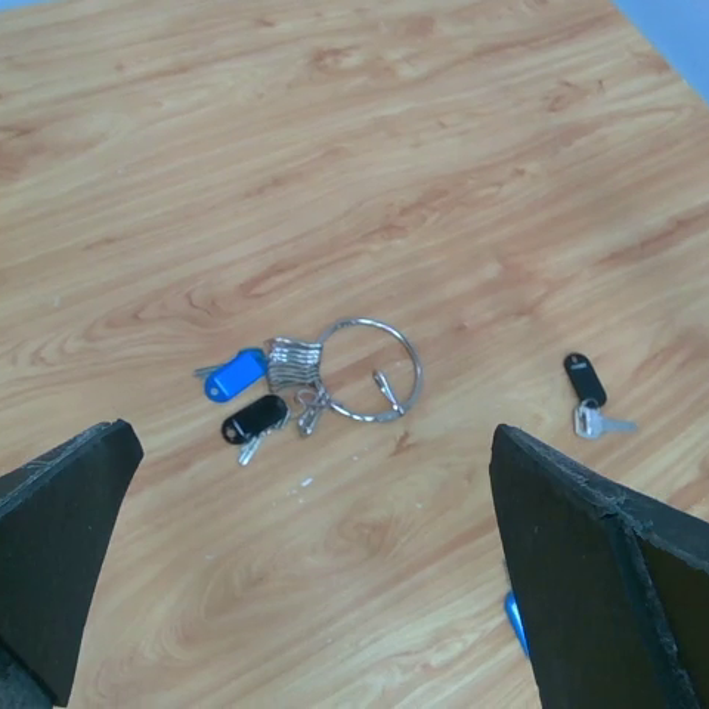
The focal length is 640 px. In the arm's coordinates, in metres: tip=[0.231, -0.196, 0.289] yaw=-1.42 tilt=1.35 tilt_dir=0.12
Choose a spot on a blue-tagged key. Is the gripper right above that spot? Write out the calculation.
Blue-tagged key: at (228, 377)
Spot straight below the gripper: (241, 585)
Offset right in the picture: about -0.017 m
Offset up in the picture: about 0.139 m
Picture right, in the arm's axes = (cos(yaw), sin(yaw)) = (cos(-1.42), sin(-1.42)) = (0.150, -0.989)
Picture up, in the arm's axes = (-sin(yaw), cos(yaw)) = (0.989, 0.150)
Move = offset right * picture right + offset up * picture up = -0.017 * (0.150, -0.989) + 0.139 * (0.989, 0.150) = (0.135, 0.038) m
New position = tip + move = (0.231, -0.196) + (0.135, 0.038) = (0.366, -0.158) m
Distance to move = sqrt(0.135^2 + 0.038^2) = 0.140 m
Lined up (within 0.02 m)? 0.140 >= 0.02, so no
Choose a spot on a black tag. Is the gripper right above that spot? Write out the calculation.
Black tag: at (579, 370)
Spot straight below the gripper: (241, 585)
Offset right in the picture: about 0.256 m
Offset up in the picture: about 0.166 m
Picture right, in the arm's axes = (cos(yaw), sin(yaw)) = (cos(-1.42), sin(-1.42)) = (0.150, -0.989)
Picture up, in the arm's axes = (-sin(yaw), cos(yaw)) = (0.989, 0.150)
Move = offset right * picture right + offset up * picture up = 0.256 * (0.150, -0.989) + 0.166 * (0.989, 0.150) = (0.203, -0.228) m
New position = tip + move = (0.231, -0.196) + (0.203, -0.228) = (0.434, -0.424) m
Distance to move = sqrt(0.203^2 + (-0.228)^2) = 0.305 m
Lined up (within 0.02 m)? 0.305 >= 0.02, so no
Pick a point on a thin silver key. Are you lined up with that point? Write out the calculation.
Thin silver key: at (593, 424)
Spot straight below the gripper: (241, 585)
Offset right in the picture: about 0.260 m
Offset up in the picture: about 0.122 m
Picture right, in the arm's axes = (cos(yaw), sin(yaw)) = (cos(-1.42), sin(-1.42)) = (0.150, -0.989)
Picture up, in the arm's axes = (-sin(yaw), cos(yaw)) = (0.989, 0.150)
Move = offset right * picture right + offset up * picture up = 0.260 * (0.150, -0.989) + 0.122 * (0.989, 0.150) = (0.160, -0.239) m
New position = tip + move = (0.231, -0.196) + (0.160, -0.239) = (0.391, -0.435) m
Distance to move = sqrt(0.160^2 + (-0.239)^2) = 0.288 m
Lined up (within 0.02 m)? 0.288 >= 0.02, so no
